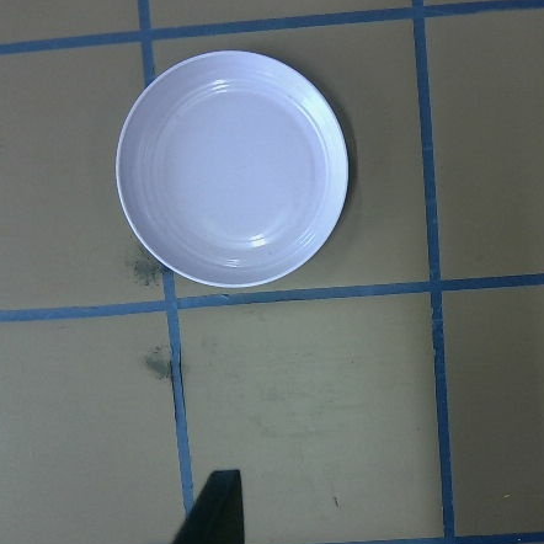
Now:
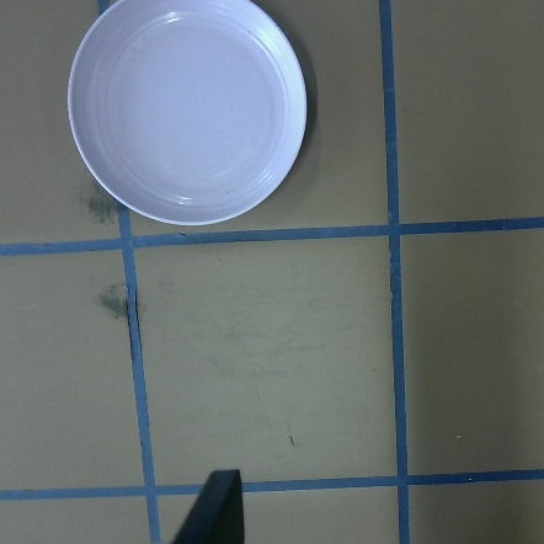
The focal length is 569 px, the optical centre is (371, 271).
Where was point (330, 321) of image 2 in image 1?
[373, 379]
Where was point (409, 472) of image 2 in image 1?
[456, 533]
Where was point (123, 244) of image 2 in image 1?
[168, 306]
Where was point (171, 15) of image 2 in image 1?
[217, 83]
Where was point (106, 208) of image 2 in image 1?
[151, 271]
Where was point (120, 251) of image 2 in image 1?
[164, 313]
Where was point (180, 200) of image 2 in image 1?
[223, 261]
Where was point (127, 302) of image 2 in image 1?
[171, 363]
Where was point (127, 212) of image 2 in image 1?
[171, 274]
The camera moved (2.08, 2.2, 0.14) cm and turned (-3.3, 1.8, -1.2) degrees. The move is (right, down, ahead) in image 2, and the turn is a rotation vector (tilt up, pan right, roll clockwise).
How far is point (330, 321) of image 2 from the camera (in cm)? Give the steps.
Same point in image 1: (373, 379)
Lens distortion: small
With the camera's turn undone = (373, 379) rotated by (3.3, -1.8, 1.2) degrees = (353, 345)
Disparity in y = 345 - 321 = 24 px
Pixels from centre = 345 - 271 = 74 px
Depth = (focal length × move down - pixels from centre × move ahead) / disparity = (569 × 2.2 - 74 × 0.14) / 24 = (1251.8 - 10.36) / 24 = 1241.44 / 24 = 51.7 cm
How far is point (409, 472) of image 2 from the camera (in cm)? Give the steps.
Same point in image 1: (456, 533)
Lens distortion: small
With the camera's turn undone = (456, 533) rotated by (3.3, -1.8, 1.2) degrees = (431, 495)
Disparity in y = 495 - 472 = 23 px
Pixels from centre = 495 - 271 = 224 px
Depth = (focal length × move down - pixels from centre × move ahead) / disparity = (569 × 2.2 - 224 × 0.14) / 23 = (1251.8 - 31.36) / 23 = 1220.44 / 23 = 53.1 cm
